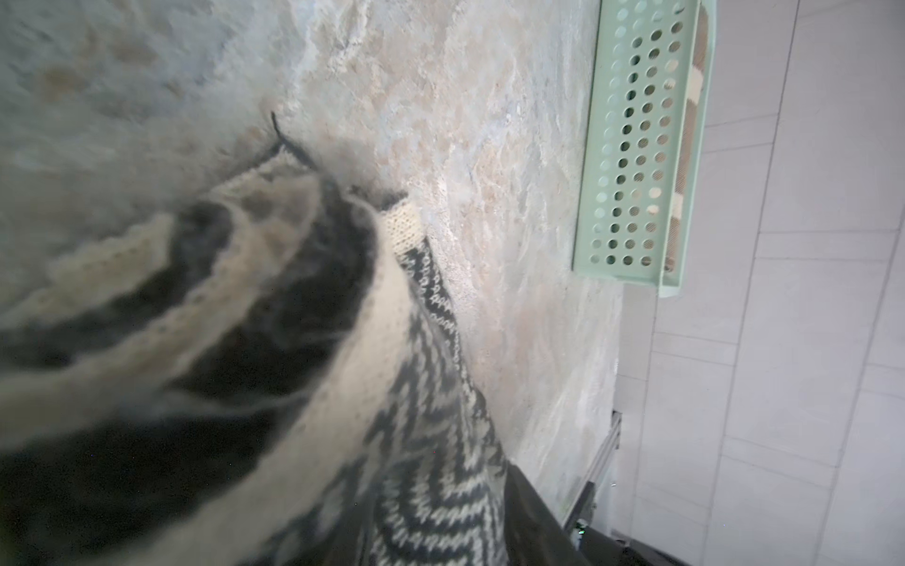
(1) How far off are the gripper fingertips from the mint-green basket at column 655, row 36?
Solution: Estimated at 383 millimetres.
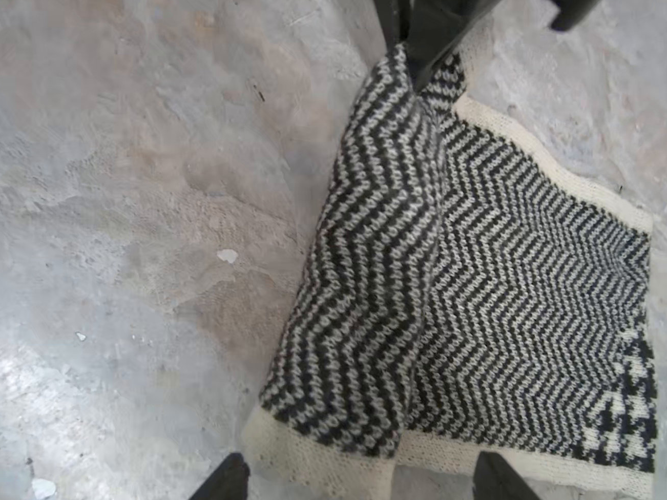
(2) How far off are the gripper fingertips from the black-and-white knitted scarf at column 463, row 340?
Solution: Estimated at 139 millimetres.
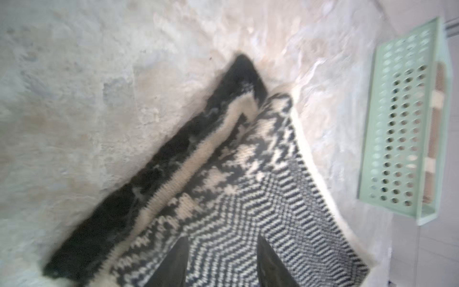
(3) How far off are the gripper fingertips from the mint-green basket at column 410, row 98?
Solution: Estimated at 402 millimetres.
